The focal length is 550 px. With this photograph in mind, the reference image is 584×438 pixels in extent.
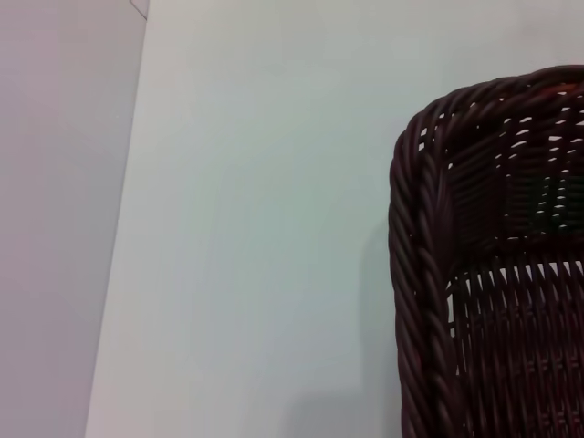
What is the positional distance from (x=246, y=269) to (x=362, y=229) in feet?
0.283

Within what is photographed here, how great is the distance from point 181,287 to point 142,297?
3.3 centimetres

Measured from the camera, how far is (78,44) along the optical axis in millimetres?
431

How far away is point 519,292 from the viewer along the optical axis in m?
0.306

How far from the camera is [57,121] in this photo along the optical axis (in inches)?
15.71

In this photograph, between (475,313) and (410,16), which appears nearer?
(475,313)

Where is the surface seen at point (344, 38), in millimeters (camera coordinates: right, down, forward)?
(45, -141, 432)

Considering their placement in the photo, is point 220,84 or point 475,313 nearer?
point 475,313

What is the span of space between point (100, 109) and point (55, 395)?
0.719 ft

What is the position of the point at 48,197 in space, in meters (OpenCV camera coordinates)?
(-0.162, -0.016, 0.384)

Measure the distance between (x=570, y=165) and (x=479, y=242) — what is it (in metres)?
0.065

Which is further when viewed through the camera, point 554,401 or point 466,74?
point 466,74

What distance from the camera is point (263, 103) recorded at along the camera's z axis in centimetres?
44.0

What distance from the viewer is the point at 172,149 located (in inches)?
18.14

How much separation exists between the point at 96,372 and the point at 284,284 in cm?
15.8

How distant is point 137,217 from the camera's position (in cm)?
44.8

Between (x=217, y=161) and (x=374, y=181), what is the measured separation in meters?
0.129

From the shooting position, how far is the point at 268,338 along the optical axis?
0.365 metres

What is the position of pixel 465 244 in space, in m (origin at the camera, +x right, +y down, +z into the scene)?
(0.100, 0.013, 0.309)

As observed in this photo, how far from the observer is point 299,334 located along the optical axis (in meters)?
0.358

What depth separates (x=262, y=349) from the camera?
0.364m
